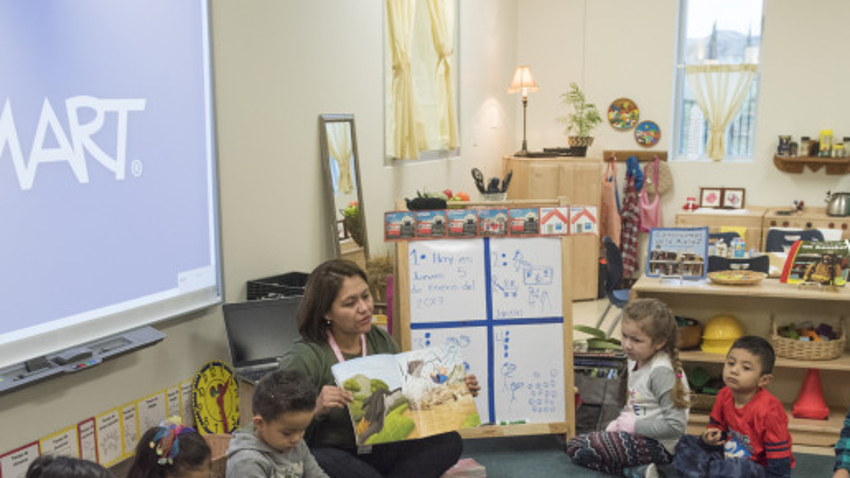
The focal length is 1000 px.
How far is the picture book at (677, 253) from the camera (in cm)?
525.8
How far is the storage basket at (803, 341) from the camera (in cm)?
497.7
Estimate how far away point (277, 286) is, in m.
5.078
